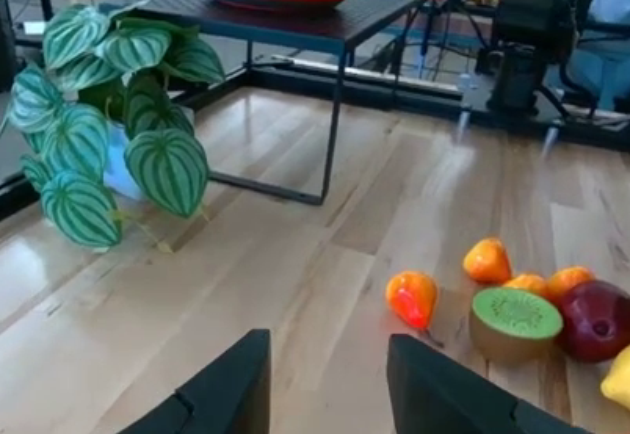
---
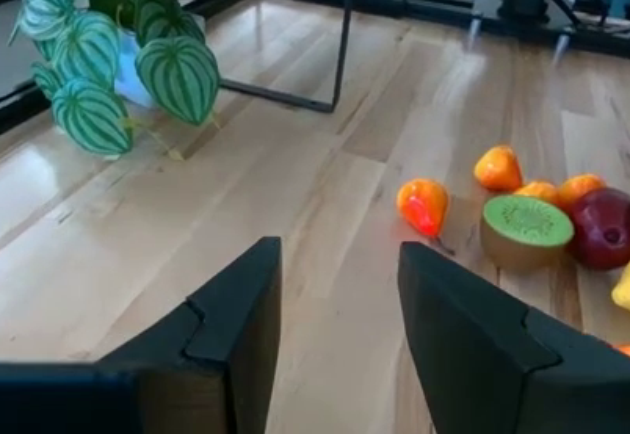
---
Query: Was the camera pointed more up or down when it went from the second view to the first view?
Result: up
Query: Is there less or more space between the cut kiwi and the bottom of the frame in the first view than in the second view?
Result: less
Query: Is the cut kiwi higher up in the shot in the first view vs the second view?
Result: no
